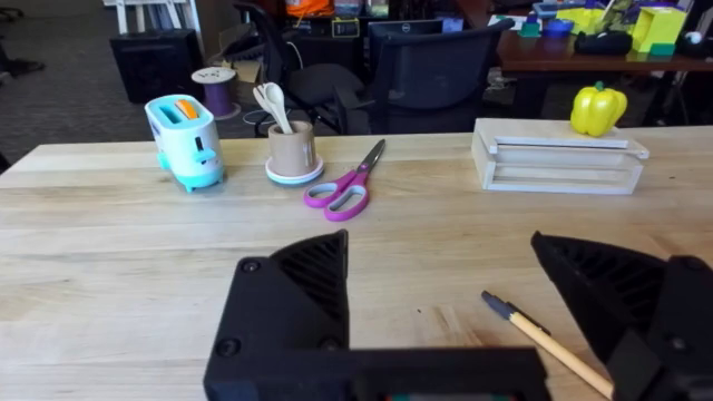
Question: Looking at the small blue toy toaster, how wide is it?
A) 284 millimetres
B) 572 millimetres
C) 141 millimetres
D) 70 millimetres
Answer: D

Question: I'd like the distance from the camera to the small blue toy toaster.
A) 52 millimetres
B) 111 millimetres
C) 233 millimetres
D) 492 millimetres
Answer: D

